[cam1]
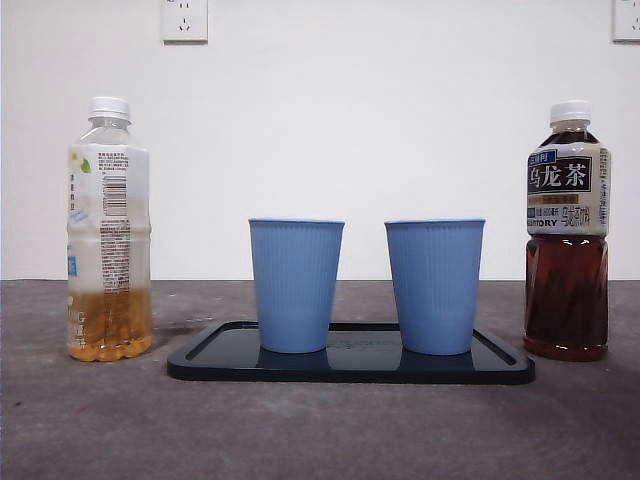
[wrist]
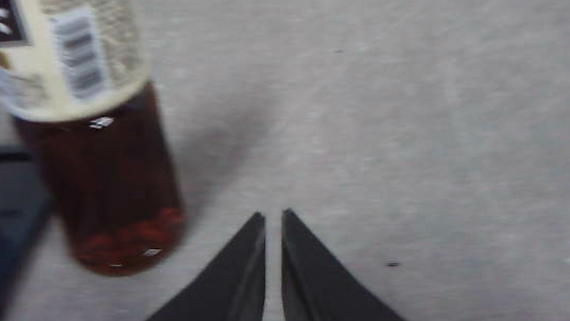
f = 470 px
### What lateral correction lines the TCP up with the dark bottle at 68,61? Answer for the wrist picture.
left: 8.0 cm

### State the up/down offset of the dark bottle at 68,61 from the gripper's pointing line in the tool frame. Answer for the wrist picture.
up: 2.3 cm

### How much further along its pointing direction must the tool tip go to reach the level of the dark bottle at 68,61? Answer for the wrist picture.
about 7.8 cm

